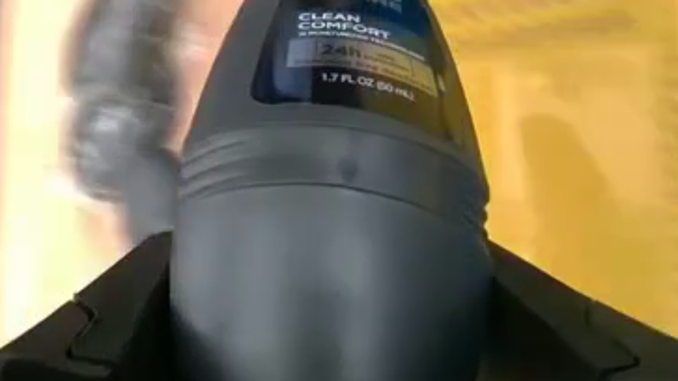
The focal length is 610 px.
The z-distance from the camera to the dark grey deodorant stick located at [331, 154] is 7 cm.
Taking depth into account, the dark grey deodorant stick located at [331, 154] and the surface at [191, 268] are 2 cm apart.
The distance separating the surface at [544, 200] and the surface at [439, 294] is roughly 17 cm.
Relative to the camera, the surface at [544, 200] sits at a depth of 23 cm.
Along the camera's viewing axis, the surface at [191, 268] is 7 cm out.
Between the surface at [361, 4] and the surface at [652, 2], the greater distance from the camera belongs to the surface at [652, 2].
